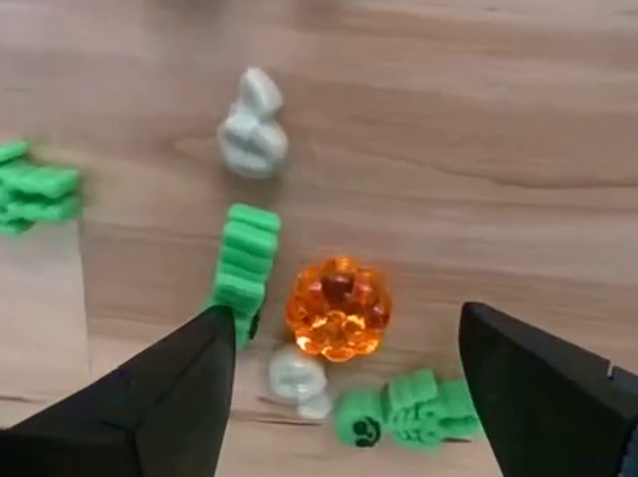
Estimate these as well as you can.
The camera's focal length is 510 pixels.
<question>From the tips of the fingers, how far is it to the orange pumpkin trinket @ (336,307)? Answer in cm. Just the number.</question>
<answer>0.6</answer>
